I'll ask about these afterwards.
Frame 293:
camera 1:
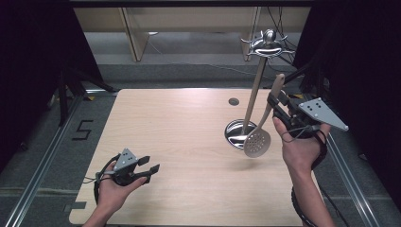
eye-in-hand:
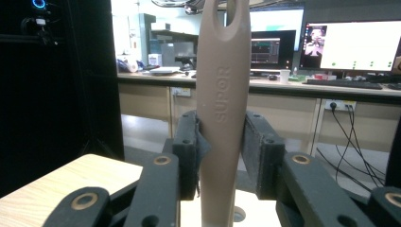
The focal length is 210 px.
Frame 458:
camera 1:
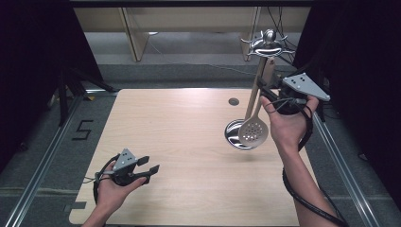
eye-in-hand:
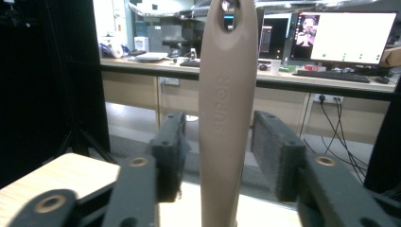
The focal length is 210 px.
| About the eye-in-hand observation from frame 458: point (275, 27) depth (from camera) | 1728mm. |
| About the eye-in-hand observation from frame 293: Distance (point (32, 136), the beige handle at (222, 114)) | 1518mm. |
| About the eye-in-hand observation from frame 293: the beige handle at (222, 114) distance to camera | 94mm. |
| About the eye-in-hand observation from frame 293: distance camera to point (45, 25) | 1168mm. |
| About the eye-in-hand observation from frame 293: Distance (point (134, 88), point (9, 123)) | 897mm. |
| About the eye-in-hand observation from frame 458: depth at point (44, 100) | 1273mm. |
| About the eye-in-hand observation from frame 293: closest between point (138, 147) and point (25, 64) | Point (25, 64). |
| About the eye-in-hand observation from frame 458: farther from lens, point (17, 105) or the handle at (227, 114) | Point (17, 105). |
